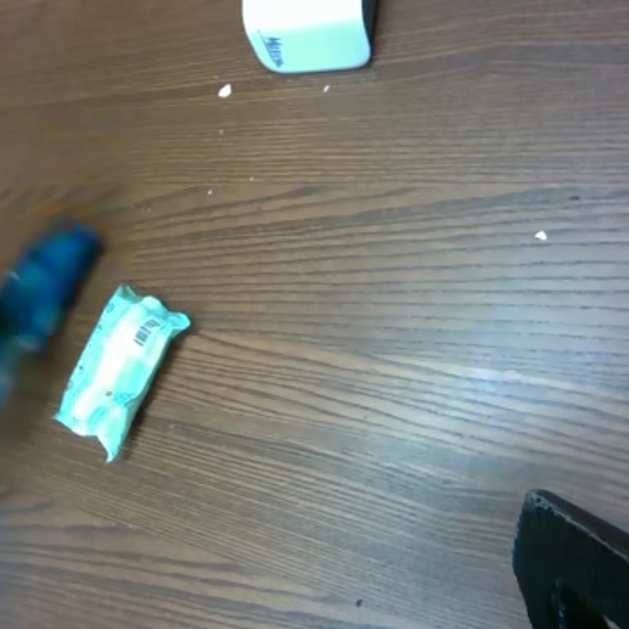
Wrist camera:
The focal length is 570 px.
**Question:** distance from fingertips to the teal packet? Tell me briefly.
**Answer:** Something like 0.357m.

